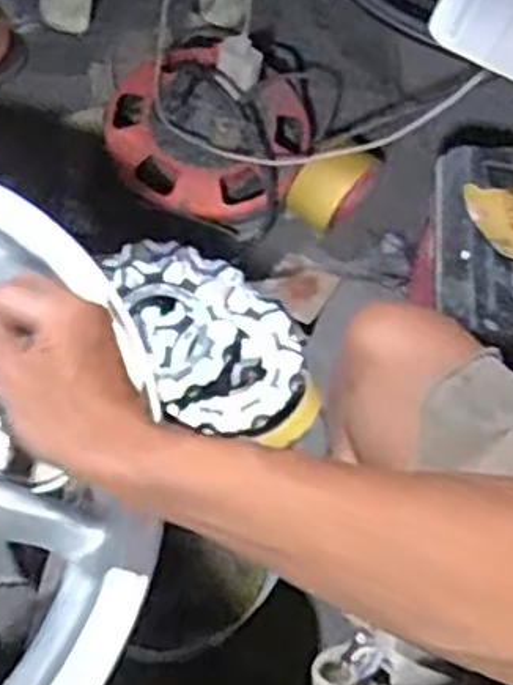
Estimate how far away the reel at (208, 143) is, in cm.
92.0
